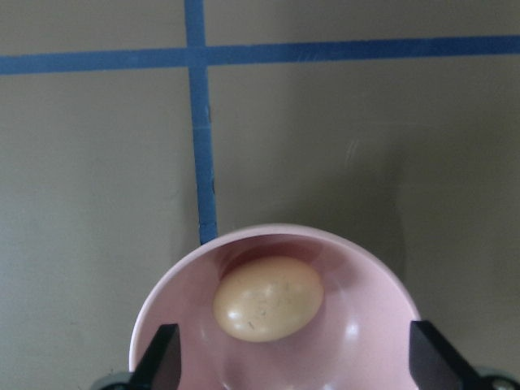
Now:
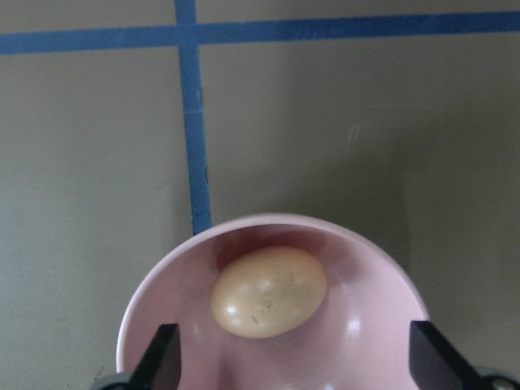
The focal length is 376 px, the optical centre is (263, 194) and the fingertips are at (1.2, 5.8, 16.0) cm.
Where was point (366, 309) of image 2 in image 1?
[364, 315]
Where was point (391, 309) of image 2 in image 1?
[387, 314]
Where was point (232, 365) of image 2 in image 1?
[236, 367]
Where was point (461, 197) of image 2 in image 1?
[454, 207]
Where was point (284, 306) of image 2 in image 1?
[281, 312]
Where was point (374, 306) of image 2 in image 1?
[371, 312]
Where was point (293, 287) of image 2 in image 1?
[290, 294]
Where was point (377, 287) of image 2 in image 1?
[374, 293]
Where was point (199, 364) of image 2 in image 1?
[205, 366]
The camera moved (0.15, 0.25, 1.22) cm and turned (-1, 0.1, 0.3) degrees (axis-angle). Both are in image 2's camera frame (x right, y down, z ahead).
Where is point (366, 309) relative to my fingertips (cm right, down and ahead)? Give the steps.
Match in image 1: (364, 315)
Lens distortion: small
Corrected for the turn = (364, 315) rotated by (1, -0.1, -0.3) degrees = (363, 307)
Disparity in x = 363 - 366 = -3 px, too small to triangulate
Depth: about 19.3 cm
Right of the camera = (x - centre x) * depth / focal length = (366 - 263) * 19.3 / 376 = 5.3 cm
Down from the camera = (y - centre y) * depth / focal length = (309 - 194) * 19.3 / 376 = 5.9 cm
From the fingertips = (right, down, depth) - fingertips = (5.3, 5.9, 19.3) - (1.2, 5.8, 16.0) = (4.1, 0.1, 3.3) cm
Would the fingertips close on that exact spot? no
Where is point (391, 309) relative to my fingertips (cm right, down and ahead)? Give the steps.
Match in image 1: (387, 314)
Lens distortion: small
Corrected for the turn = (387, 314) rotated by (1, -0.1, -0.3) degrees = (386, 306)
Disparity in x = 386 - 391 = -5 px, too small to triangulate
Depth: about 17.8 cm
Right of the camera = (x - centre x) * depth / focal length = (391 - 263) * 17.8 / 376 = 6.1 cm
Down from the camera = (y - centre y) * depth / focal length = (309 - 194) * 17.8 / 376 = 5.4 cm
From the fingertips = (right, down, depth) - fingertips = (6.1, 5.4, 17.8) - (1.2, 5.8, 16.0) = (4.9, -0.4, 1.8) cm
Would the fingertips close on that exact spot? no
